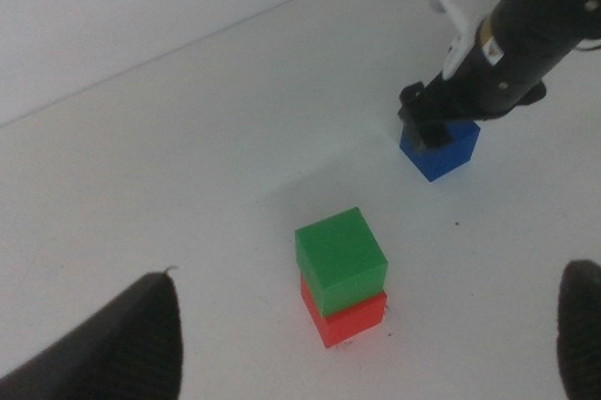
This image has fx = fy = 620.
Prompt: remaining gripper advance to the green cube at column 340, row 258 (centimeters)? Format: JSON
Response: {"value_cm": 26.2}

